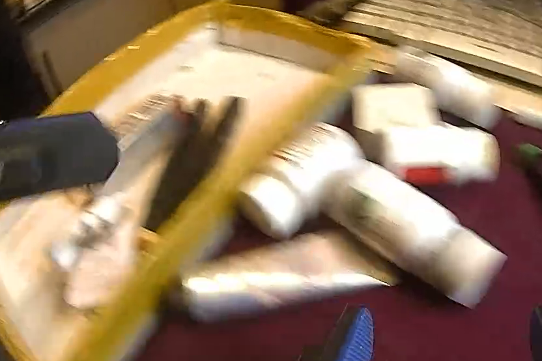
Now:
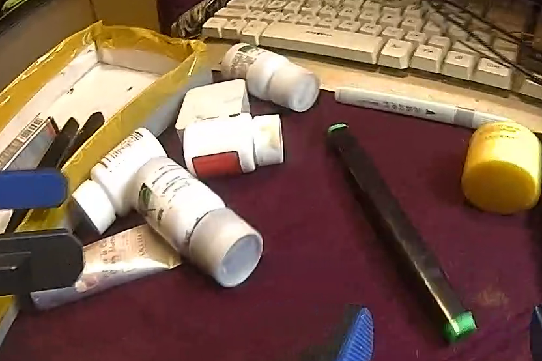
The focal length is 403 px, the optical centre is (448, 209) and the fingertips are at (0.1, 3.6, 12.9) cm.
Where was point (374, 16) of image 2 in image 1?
[533, 37]
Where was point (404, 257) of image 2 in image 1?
out of view
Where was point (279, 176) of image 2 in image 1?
[479, 194]
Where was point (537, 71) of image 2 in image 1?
out of view
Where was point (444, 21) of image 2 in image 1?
out of view
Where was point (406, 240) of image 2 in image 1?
out of view
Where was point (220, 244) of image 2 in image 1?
[471, 265]
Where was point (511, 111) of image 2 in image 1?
out of view
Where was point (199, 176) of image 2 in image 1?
[415, 186]
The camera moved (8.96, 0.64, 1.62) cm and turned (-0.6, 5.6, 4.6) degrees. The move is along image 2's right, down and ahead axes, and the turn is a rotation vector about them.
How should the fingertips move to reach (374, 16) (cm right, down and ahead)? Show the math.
Same point in image 1: (533, 37)
Lens distortion: too large to triangulate
Depth by eye ≈ 29.9 cm
Right of the camera ≈ -6.1 cm
Down from the camera ≈ -15.8 cm
From the fingertips = (right, down, depth) - fingertips = (-6.1, -15.8, 29.9) - (0.1, 3.6, 12.9) = (-6.2, -19.4, 17.0) cm
Between the fingers? no
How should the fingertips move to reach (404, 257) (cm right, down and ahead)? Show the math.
Same point in image 1: out of view, so can't triangulate
Depth by eye ≈ 17.4 cm
Right of the camera = (x - centre x) × depth / focal length = (404 - 448) × 17.4 / 403 = -1.9 cm
Down from the camera = (y - centre y) × depth / focal length = (257 - 209) × 17.4 / 403 = 2.1 cm
From the fingertips = (right, down, depth) - fingertips = (-1.9, 2.1, 17.4) - (0.1, 3.6, 12.9) = (-2.0, -1.5, 4.5) cm
Between the fingers? no
